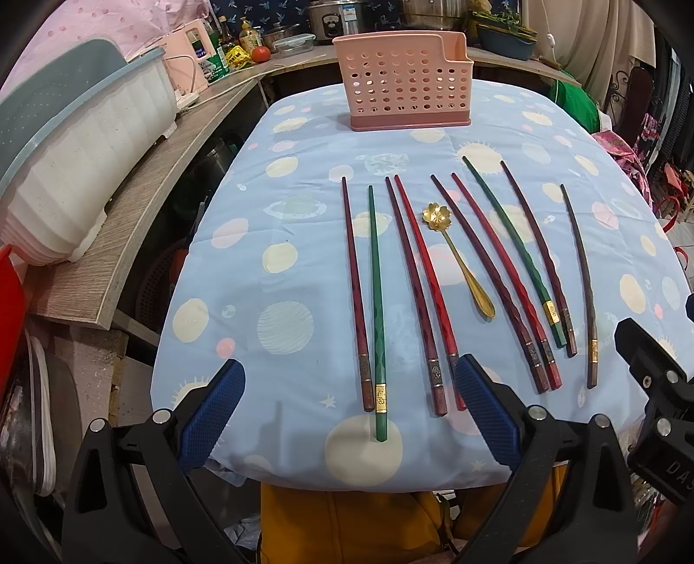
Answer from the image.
[request] From the camera's point of view, which is nearer: the spot at pixel (539, 232) or the spot at pixel (147, 332)?
[reply] The spot at pixel (539, 232)
[request] The spot at pixel (577, 275) or the spot at pixel (418, 147), which one's closer?
[reply] The spot at pixel (577, 275)
[request] What's the camera depth reading for the spot at pixel (544, 271)?
[reply] 19.4 centimetres
